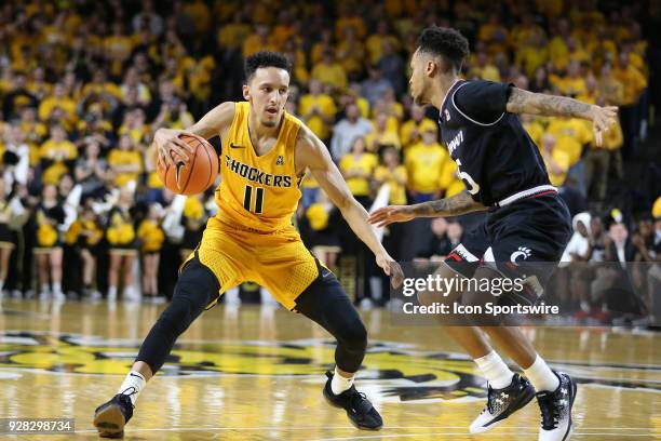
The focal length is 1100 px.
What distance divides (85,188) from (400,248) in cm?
507

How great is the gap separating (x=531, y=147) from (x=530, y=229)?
473mm

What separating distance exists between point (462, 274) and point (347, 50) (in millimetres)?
13480

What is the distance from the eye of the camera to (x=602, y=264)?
13.8 metres

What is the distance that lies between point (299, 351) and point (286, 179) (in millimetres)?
3988

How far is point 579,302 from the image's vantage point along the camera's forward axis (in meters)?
14.0

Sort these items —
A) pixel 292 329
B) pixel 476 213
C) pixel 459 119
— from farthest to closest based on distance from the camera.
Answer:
pixel 476 213 → pixel 292 329 → pixel 459 119

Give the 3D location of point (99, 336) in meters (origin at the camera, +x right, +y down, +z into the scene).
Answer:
(-2.33, 1.17, 11.06)

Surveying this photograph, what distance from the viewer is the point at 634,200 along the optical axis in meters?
15.2

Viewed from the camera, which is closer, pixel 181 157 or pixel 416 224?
pixel 181 157

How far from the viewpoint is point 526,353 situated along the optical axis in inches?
230

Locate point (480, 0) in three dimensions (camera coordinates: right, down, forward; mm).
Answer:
(2762, -4059, 20250)

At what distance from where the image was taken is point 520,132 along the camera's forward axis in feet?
19.4

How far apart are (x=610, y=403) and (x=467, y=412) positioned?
110 centimetres

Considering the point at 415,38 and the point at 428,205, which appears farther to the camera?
the point at 415,38

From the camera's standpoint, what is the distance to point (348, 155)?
16.0m

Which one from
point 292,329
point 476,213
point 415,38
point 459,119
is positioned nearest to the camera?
point 459,119

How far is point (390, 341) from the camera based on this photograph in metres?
11.4

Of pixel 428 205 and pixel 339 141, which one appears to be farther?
pixel 339 141

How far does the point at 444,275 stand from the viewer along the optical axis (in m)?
6.09

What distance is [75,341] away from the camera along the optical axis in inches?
419

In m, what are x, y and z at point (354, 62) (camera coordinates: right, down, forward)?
(0.42, -2.73, 18.92)

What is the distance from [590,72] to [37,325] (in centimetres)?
907
